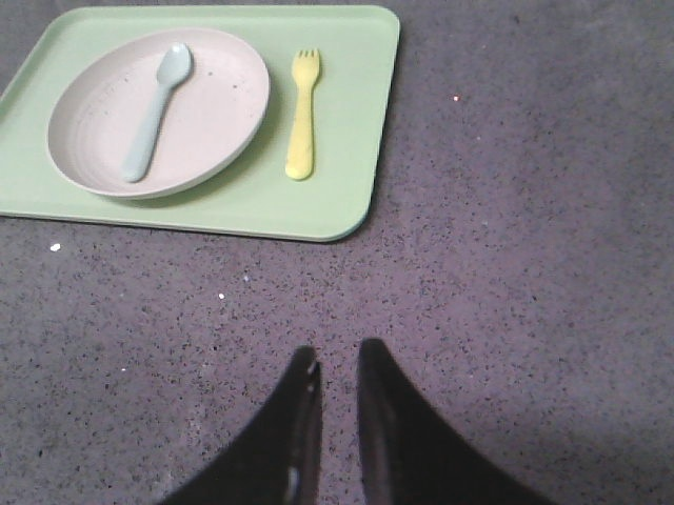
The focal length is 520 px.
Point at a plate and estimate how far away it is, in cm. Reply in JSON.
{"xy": [214, 115], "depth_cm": 46.7}
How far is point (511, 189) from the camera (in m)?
0.391
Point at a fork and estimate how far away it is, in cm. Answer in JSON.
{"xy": [308, 60], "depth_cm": 48.5}
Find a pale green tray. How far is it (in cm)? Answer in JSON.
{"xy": [251, 199], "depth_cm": 41.6}
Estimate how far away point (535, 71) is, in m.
0.455
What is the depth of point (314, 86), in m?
0.476
